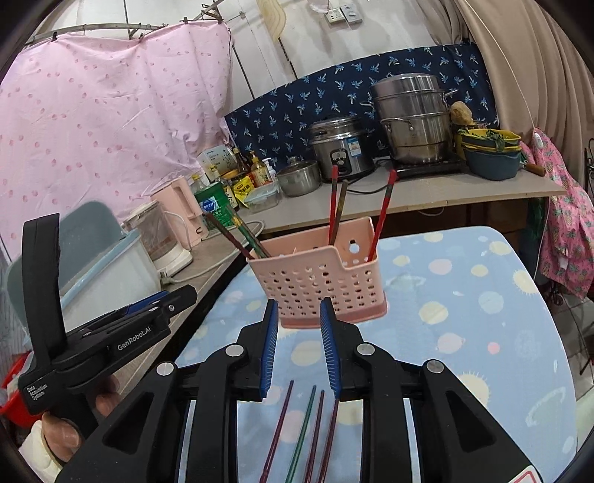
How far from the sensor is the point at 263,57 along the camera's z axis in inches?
37.82

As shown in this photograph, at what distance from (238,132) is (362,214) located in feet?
3.192

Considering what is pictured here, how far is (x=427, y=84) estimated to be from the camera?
510 mm

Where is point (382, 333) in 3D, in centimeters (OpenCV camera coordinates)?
(12.4, 12.3, 31.0)

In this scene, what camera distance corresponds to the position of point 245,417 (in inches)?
10.01

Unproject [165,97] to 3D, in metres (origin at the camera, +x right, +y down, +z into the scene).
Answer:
(-0.643, -0.730, 0.787)

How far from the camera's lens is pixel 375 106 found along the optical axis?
2.236ft

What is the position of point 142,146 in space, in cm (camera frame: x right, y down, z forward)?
(-60.9, -40.2, 67.8)

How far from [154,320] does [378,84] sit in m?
0.857

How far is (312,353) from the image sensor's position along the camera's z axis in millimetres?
324

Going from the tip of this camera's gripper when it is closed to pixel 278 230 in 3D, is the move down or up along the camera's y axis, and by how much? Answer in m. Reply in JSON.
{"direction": "up", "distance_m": 0.096}

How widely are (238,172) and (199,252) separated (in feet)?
1.962

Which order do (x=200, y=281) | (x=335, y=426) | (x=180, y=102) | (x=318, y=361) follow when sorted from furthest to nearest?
1. (x=180, y=102)
2. (x=200, y=281)
3. (x=318, y=361)
4. (x=335, y=426)

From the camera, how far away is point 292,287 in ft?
1.114

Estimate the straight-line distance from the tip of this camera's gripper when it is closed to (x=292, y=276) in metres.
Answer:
0.194

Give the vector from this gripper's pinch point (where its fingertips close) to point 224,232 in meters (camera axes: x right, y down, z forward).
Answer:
(-0.101, -0.060, 0.171)

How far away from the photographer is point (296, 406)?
0.832 feet

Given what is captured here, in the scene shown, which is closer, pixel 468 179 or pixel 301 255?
pixel 301 255

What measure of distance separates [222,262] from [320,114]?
886 mm

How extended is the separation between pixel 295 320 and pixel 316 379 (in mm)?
116

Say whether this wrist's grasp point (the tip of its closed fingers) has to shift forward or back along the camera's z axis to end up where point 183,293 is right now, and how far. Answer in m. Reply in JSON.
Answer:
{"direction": "forward", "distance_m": 0.047}

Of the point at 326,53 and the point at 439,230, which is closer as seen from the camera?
the point at 439,230

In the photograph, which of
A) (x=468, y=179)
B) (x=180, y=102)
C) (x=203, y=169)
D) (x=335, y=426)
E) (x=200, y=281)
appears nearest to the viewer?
(x=335, y=426)

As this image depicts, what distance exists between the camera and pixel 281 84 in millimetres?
1044

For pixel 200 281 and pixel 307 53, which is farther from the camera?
pixel 307 53

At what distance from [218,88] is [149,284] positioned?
112.9 cm

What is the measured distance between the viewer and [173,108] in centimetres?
83.8
